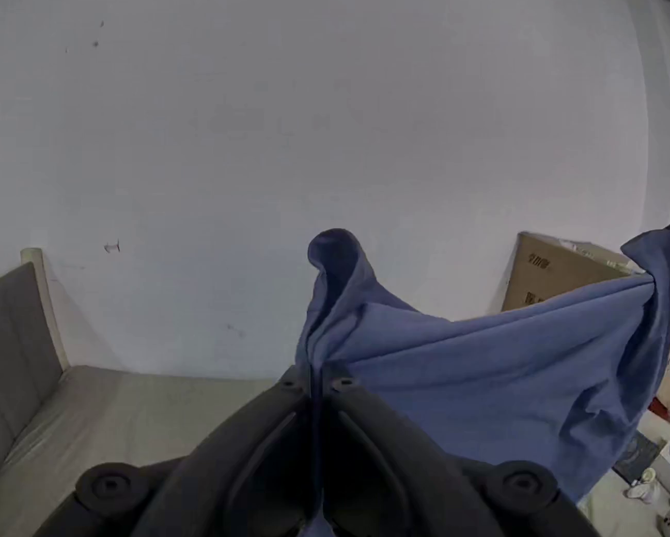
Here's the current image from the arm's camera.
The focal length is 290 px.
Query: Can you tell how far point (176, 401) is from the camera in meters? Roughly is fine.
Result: 0.67 m
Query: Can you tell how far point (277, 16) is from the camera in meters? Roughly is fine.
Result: 0.53 m
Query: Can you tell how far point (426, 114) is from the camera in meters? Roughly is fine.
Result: 0.70 m
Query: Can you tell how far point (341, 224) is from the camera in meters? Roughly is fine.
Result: 0.74 m
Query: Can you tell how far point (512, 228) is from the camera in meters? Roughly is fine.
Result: 0.89 m
